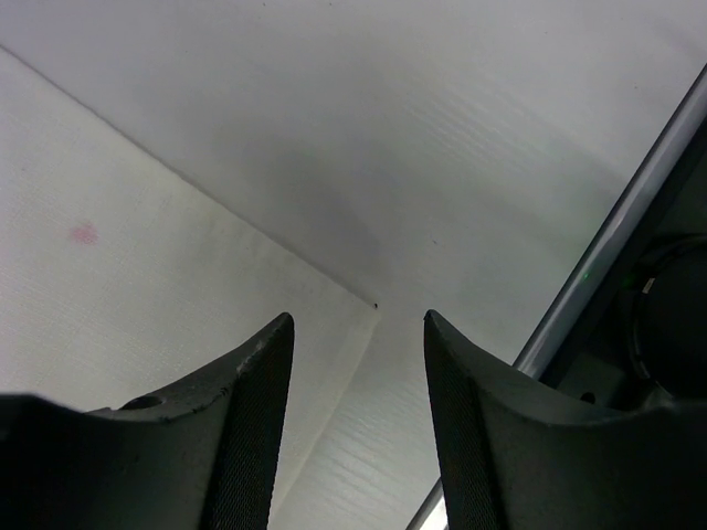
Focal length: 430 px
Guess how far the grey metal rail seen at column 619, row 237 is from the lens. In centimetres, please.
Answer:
17.4
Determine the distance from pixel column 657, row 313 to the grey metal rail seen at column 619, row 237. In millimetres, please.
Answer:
36
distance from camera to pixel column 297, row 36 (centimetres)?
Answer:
15.8
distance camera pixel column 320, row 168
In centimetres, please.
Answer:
16.2
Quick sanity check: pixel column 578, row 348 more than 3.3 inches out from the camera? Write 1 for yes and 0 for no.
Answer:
1
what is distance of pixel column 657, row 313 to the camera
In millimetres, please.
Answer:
152
